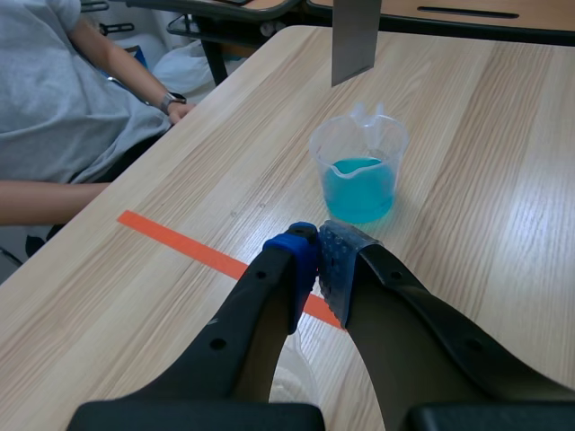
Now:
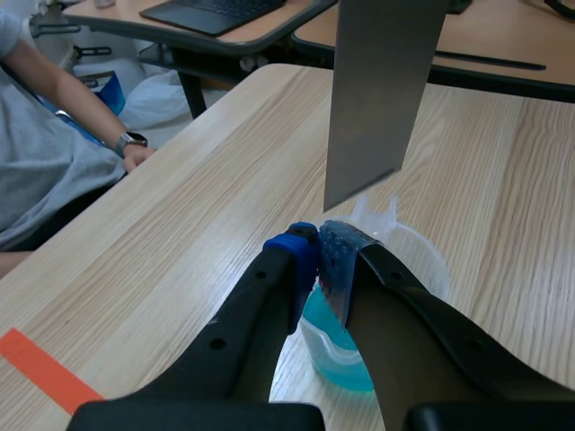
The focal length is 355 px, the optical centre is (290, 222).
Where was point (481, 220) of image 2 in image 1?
[449, 128]
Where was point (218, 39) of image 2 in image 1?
[243, 7]
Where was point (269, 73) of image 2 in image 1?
[289, 33]
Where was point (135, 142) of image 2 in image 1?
[176, 100]
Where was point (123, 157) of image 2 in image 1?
[167, 113]
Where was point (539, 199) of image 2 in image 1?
[494, 113]
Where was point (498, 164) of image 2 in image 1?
[467, 91]
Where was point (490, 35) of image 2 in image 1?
out of view
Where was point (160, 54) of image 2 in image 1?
[186, 25]
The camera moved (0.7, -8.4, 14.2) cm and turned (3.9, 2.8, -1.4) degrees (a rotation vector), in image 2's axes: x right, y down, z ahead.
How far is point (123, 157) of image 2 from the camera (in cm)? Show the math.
In image 1: (167, 113)
Lens distortion: small
Corrected for the turn = (167, 113) rotated by (-3.9, -2.8, 1.4) degrees = (152, 134)
Disparity in x = 152 - 123 = 29 px
Pixels from centre = 152 - 290 = -138 px
Depth = (focal length * move right - pixels from centre * move ahead) / disparity = (355 * 0.7 - (-138) * 14.2) / 29 = (248.5 - (-1959.6)) / 29 = 2208.1 / 29 = 76.1 cm
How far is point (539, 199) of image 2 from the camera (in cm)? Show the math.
In image 1: (494, 113)
Lens distortion: small
Corrected for the turn = (494, 113) rotated by (-3.9, -2.8, 1.4) degrees = (470, 146)
Disparity in x = 470 - 539 = -69 px
Pixels from centre = 470 - 290 = 180 px
Depth = (focal length * move right - pixels from centre * move ahead) / disparity = (355 * 0.7 - 180 * 14.2) / (-69) = (248.5 - 2556) / (-69) = -2307.5 / (-69) = 33.4 cm
